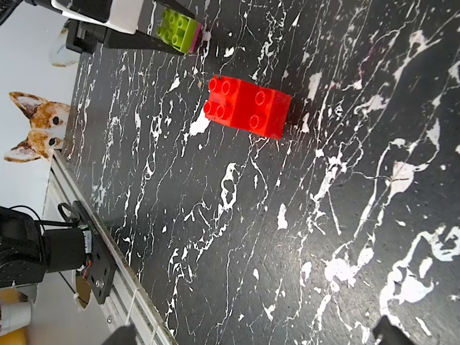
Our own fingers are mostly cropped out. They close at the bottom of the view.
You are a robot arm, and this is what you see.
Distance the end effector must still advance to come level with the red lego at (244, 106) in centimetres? Approx. 15.5 centimetres
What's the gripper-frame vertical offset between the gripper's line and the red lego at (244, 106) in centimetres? Up 2.2 centimetres
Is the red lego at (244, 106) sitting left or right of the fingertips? Left
